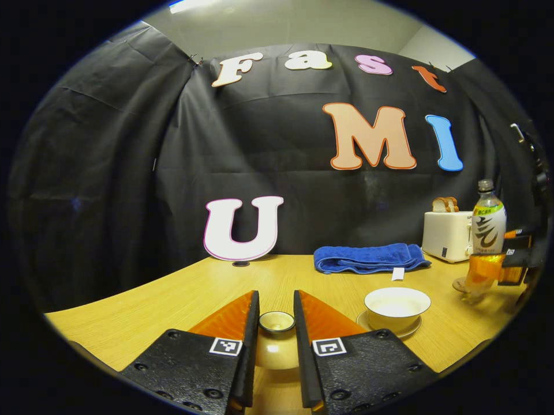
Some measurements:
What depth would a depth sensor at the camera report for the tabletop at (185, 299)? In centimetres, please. 27.7
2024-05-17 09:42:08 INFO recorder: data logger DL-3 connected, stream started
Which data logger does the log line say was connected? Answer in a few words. Data logger DL-3
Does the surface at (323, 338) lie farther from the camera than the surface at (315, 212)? No
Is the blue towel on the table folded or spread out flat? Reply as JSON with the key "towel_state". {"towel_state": "folded"}
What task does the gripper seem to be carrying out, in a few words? Handling a small vessel
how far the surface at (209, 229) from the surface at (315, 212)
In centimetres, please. 40.1
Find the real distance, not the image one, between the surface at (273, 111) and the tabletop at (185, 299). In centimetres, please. 80.5
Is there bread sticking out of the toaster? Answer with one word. Yes
